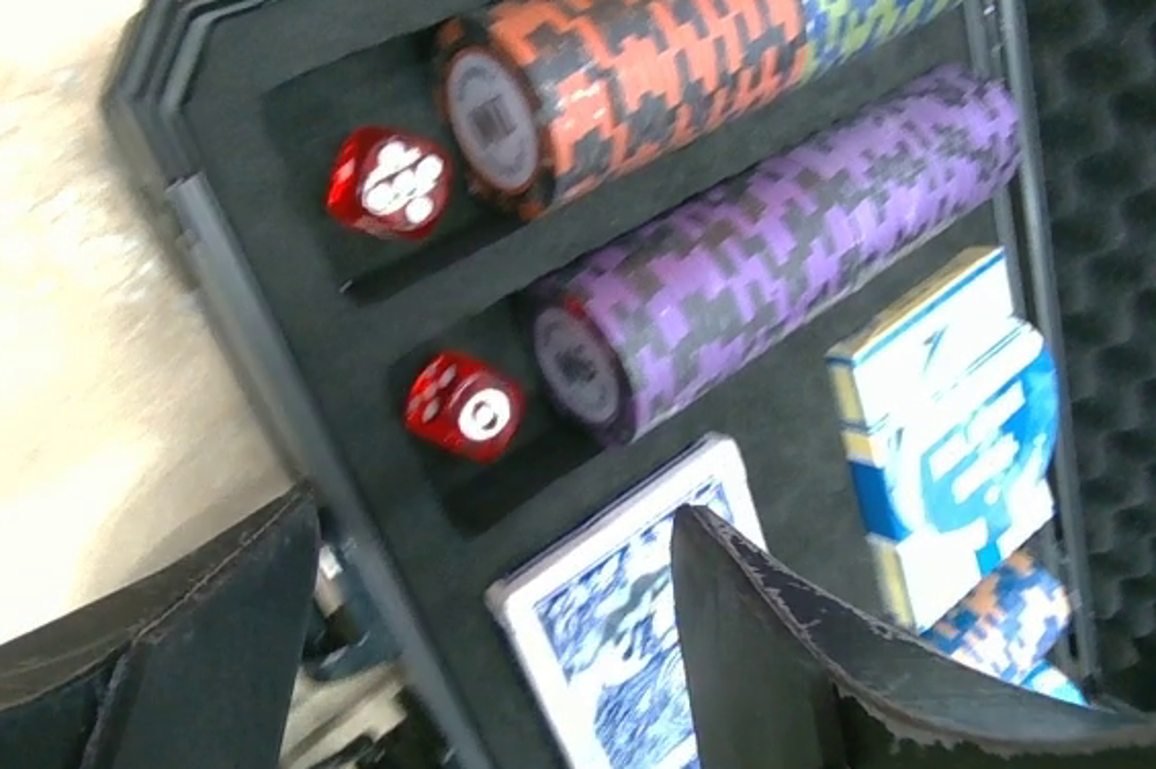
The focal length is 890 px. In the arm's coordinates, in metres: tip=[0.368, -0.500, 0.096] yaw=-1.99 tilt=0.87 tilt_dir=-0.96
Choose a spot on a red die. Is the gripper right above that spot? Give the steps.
Red die: at (463, 408)
Spot straight below the gripper: (429, 485)
Gap right in the picture ≈ 0.010 m
Gap up in the picture ≈ 0.013 m
Picture right, in the arm's axes = (cos(yaw), sin(yaw)) = (cos(-1.99), sin(-1.99)) = (-0.407, -0.913)
Picture up, in the arm's axes = (-sin(yaw), cos(yaw)) = (0.913, -0.407)
Move = gap right × picture right + gap up × picture up = 0.010 × (-0.407, -0.913) + 0.013 × (0.913, -0.407) = (0.008, -0.014) m
Target = tip + move = (0.368, -0.500) + (0.008, -0.014) = (0.376, -0.514) m
Length of the move = √(0.008² + (-0.014)²) = 0.016 m
Lined up (within 0.02 m)? 0.016 < 0.02, so yes
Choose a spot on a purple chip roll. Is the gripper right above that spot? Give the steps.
Purple chip roll: at (668, 307)
Spot straight below the gripper: (429, 485)
Gap right in the picture ≈ 0.043 m
Gap up in the picture ≈ 0.033 m
Picture right, in the arm's axes = (cos(yaw), sin(yaw)) = (cos(-1.99), sin(-1.99)) = (-0.407, -0.913)
Picture up, in the arm's axes = (-sin(yaw), cos(yaw)) = (0.913, -0.407)
Move = gap right × picture right + gap up × picture up = 0.043 × (-0.407, -0.913) + 0.033 × (0.913, -0.407) = (0.013, -0.053) m
Target = tip + move = (0.368, -0.500) + (0.013, -0.053) = (0.381, -0.553) m
Length of the move = √(0.013² + (-0.053)²) = 0.055 m
Lined up (within 0.02 m)? 0.055 ≥ 0.02, so no
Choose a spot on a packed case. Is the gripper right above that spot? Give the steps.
Packed case: at (696, 70)
Spot straight below the gripper: (429, 485)
Gap right in the picture ≈ 0.047 m
Gap up in the picture ≈ 0.079 m
Picture right, in the arm's axes = (cos(yaw), sin(yaw)) = (cos(-1.99), sin(-1.99)) = (-0.407, -0.913)
Picture up, in the arm's axes = (-sin(yaw), cos(yaw)) = (0.913, -0.407)
Move = gap right × picture right + gap up × picture up = 0.047 × (-0.407, -0.913) + 0.079 × (0.913, -0.407) = (0.053, -0.075) m
Target = tip + move = (0.368, -0.500) + (0.053, -0.075) = (0.421, -0.575) m
Length of the move = √(0.053² + (-0.075)²) = 0.092 m
Lined up (within 0.02 m)? 0.092 ≥ 0.02, so no
